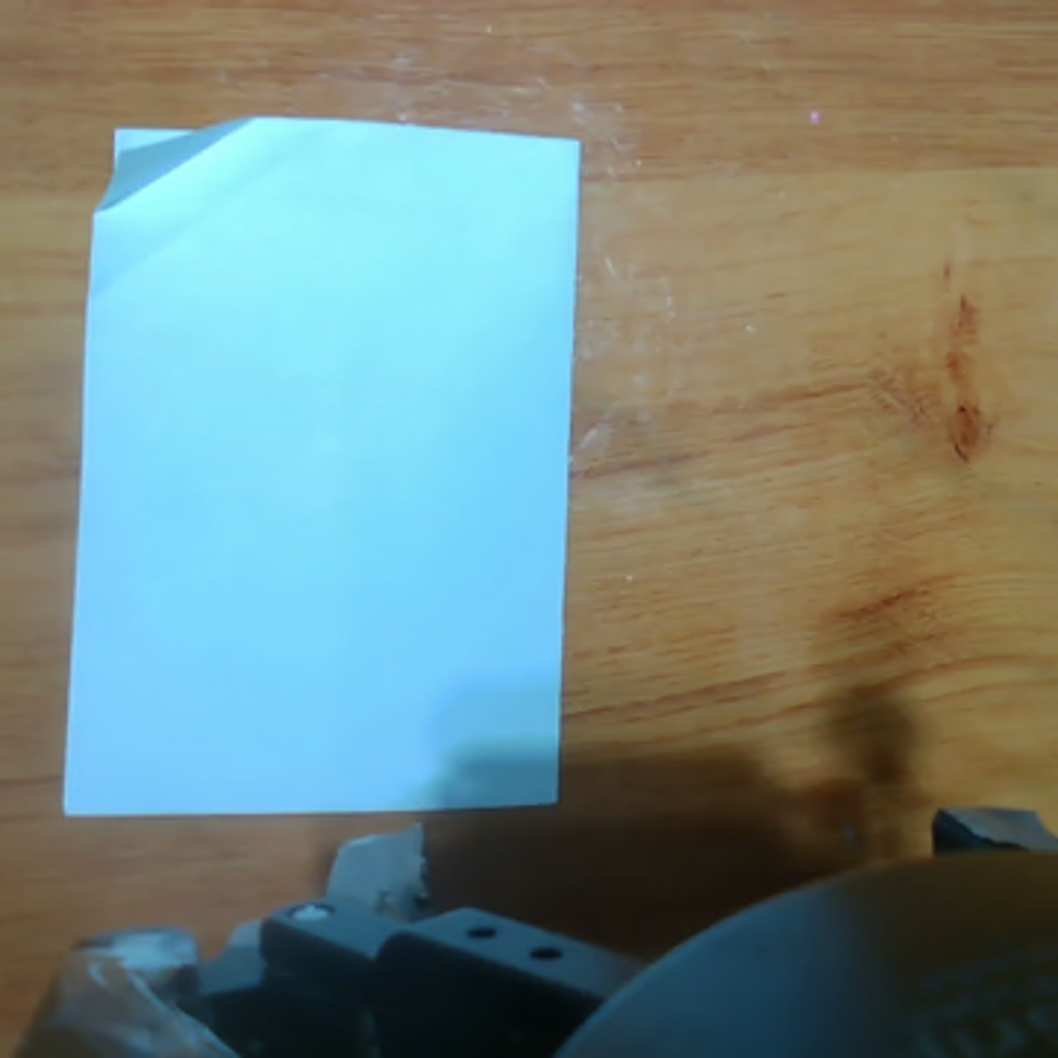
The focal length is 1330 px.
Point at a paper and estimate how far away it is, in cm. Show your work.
Location: (333, 289)
Edge pixels: (310, 809), (334, 121)
Size in pixels = sqrt((334 - 310)**2 + (809 - 121)**2) = 688 px
Real size ~ 21.8 cm
Distance = focal length * real size / size in pixels = 1330 * 21.8 / 688 = 42.1 cm
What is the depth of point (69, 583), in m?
0.426
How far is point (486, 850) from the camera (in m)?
0.426
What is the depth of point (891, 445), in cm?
42.4
